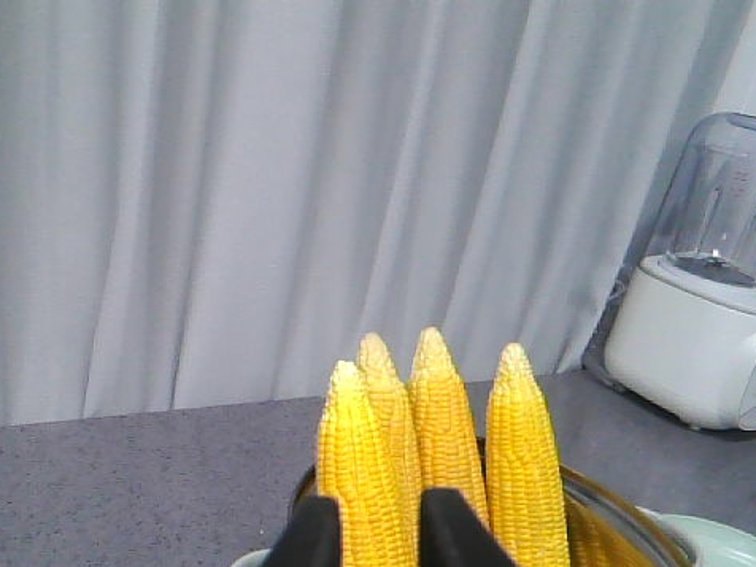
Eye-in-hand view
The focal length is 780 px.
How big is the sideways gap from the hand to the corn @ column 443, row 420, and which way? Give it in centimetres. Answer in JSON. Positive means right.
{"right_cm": 4.8}
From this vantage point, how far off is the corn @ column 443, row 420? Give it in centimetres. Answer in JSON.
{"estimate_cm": 49.6}
